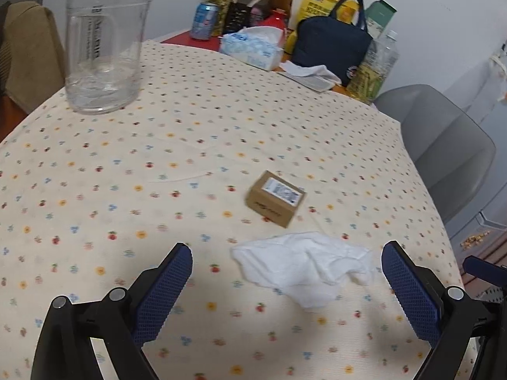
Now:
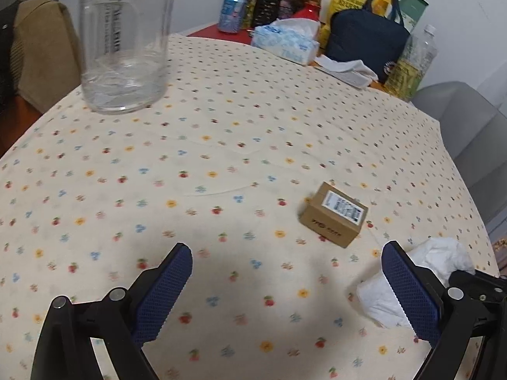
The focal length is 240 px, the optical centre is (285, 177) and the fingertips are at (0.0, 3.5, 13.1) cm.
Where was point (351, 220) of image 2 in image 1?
[288, 202]
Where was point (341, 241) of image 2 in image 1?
[281, 221]
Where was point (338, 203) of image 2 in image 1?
[277, 187]
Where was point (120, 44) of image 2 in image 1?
[100, 51]
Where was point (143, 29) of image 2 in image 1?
[120, 39]
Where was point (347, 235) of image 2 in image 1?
[285, 215]
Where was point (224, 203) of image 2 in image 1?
[181, 188]
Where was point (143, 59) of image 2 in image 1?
[119, 65]
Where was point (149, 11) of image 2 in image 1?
[126, 23]
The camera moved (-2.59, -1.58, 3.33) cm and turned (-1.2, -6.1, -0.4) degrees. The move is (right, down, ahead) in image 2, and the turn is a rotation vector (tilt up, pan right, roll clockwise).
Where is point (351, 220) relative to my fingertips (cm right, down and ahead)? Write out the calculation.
Same point in image 1: (288, 202)
Lens distortion: small
Corrected for the turn = (288, 202) rotated by (1.2, 6.1, 0.4) degrees = (313, 197)
Shift in x = 313 - 351 = -38 px
Pixels from centre = 313 - 285 = 28 px
Depth = (focal length × move right - pixels from centre × move ahead) / shift = (240 × (-2.59) - 28 × 3.33) / (-38) = (-621.6 - 93.24) / (-38) = -714.84 / (-38) = 18.8 cm
Right of the camera ≈ 5.4 cm
Down from the camera ≈ 3.5 cm
From the fingertips = (right, down, depth) - fingertips = (5.4, 3.5, 18.8) - (0.0, 3.5, 13.1) = (5.4, 0.0, 5.7) cm
Between the fingers? no
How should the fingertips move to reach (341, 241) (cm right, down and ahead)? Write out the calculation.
Same point in image 1: (281, 221)
Lens distortion: too large to triangulate
Depth by eye ≈ 18.7 cm
Right of the camera ≈ 4.6 cm
Down from the camera ≈ 5.2 cm
From the fingertips = (right, down, depth) - fingertips = (4.6, 5.2, 18.7) - (0.0, 3.5, 13.1) = (4.6, 1.7, 5.6) cm
Between the fingers? no
